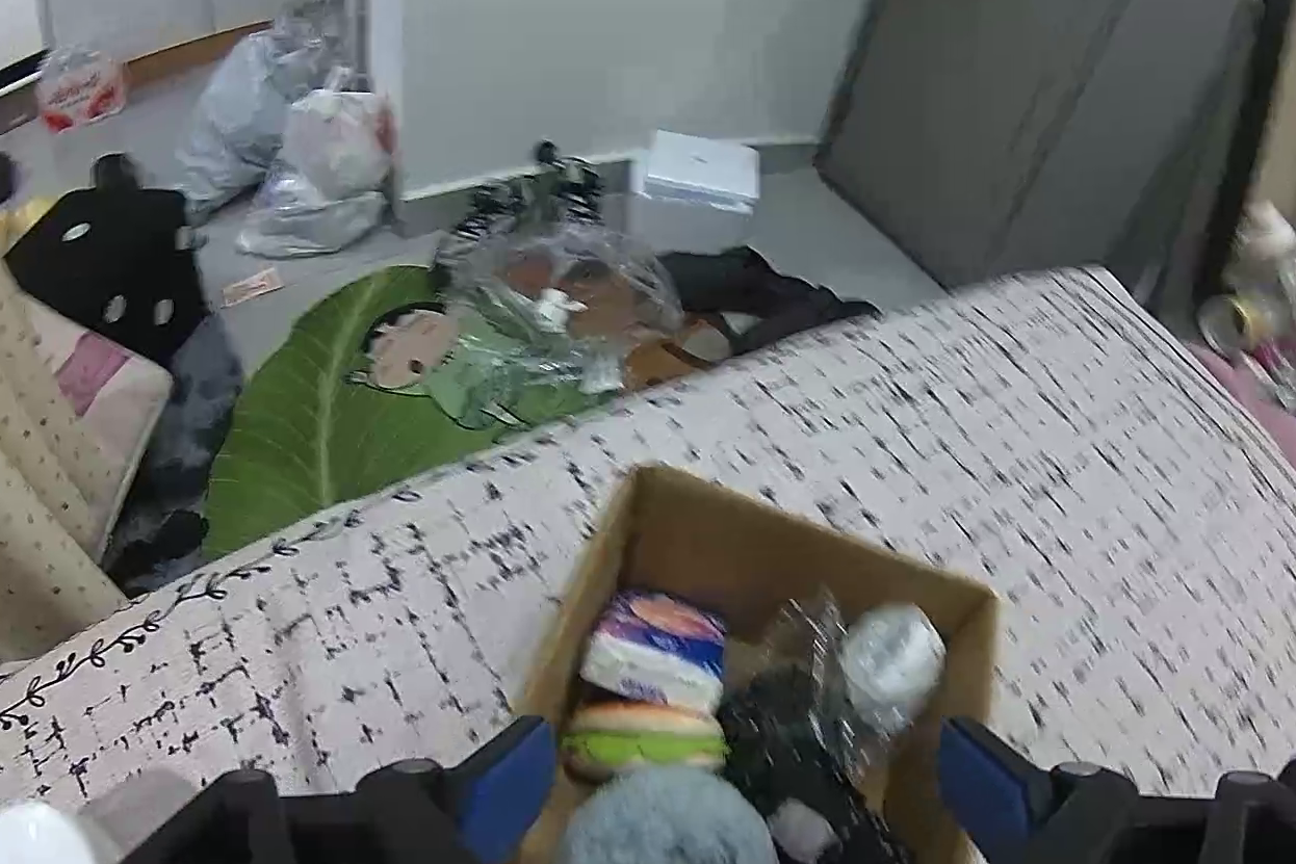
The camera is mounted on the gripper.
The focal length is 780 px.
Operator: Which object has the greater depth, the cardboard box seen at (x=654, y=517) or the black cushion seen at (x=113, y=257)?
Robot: I think the black cushion.
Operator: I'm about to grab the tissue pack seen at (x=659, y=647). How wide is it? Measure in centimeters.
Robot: Something like 5.2 cm.
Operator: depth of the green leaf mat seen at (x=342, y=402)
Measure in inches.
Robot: Depth: 36.7 in.
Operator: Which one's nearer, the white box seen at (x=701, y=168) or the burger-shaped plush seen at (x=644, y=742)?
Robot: Closer: the burger-shaped plush
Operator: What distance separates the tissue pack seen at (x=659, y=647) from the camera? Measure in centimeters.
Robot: It's about 28.6 cm away.
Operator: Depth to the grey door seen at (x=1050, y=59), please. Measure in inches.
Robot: 41.2 in from the camera.
